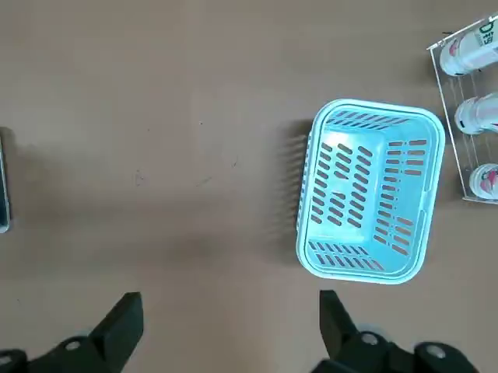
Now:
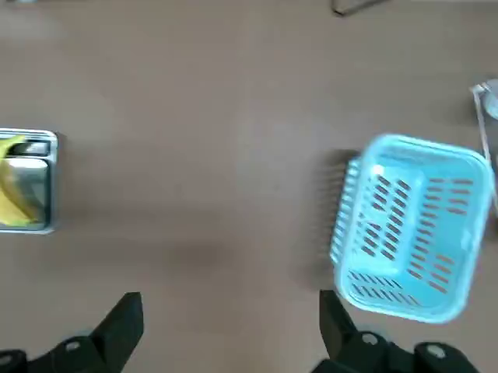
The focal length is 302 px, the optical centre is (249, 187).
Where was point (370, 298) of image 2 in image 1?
[333, 267]
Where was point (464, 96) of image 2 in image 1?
[422, 55]
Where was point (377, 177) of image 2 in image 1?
[338, 146]
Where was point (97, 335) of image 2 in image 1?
on the gripper
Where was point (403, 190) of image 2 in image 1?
[365, 157]
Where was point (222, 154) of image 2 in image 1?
[178, 135]
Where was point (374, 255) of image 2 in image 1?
[340, 224]
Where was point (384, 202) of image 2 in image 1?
[347, 170]
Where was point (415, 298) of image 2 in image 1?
[379, 262]
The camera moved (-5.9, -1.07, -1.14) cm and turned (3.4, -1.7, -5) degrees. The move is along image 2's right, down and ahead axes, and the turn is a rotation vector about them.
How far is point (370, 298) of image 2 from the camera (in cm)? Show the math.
Same point in image 1: (333, 267)
Lens distortion: small
Without the rotation = (333, 267) rotated by (-3.4, 1.7, 5) degrees = (336, 295)
Disparity in x = 336 − 370 = -34 px
Pixels from centre = 336 − 249 = 87 px
Depth = (focal length × move right − pixels from centre × move ahead) ÷ disparity = (302 × (-5.9) − 87 × (-1.14)) ÷ (-34) = (-1781.8 − (-99.18)) ÷ (-34) = -1682.62 ÷ (-34) = 49.5 cm
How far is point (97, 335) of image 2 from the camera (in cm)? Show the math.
Same point in image 1: it moves with the camera, so can't triangulate
Depth ≈ 10.7 cm
